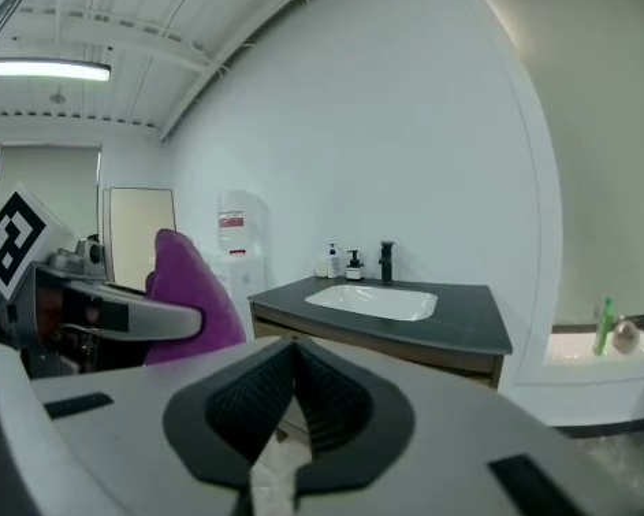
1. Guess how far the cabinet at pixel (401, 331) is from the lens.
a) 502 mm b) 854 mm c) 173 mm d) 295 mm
a)
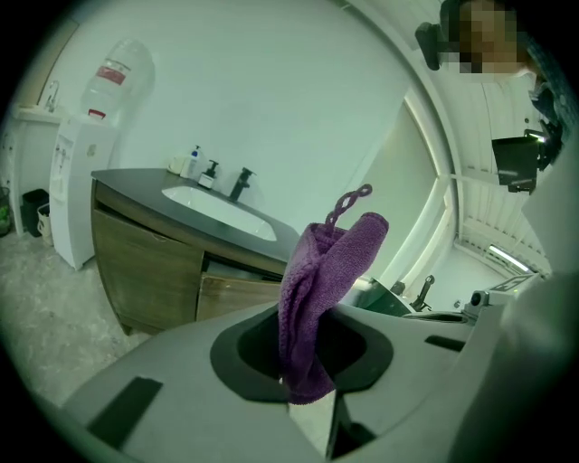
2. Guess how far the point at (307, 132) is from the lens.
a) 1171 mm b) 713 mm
b)
